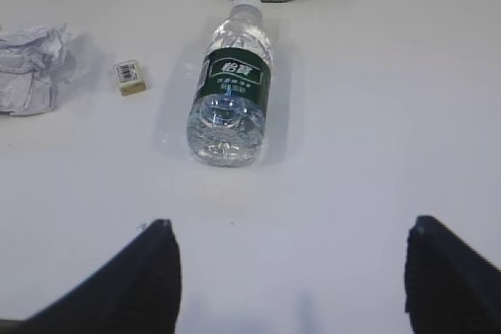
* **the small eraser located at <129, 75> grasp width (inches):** 0.9
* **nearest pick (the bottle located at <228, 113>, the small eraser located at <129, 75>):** bottle
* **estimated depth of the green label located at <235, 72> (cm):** 38.3
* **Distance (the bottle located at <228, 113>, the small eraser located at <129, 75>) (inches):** 5.3
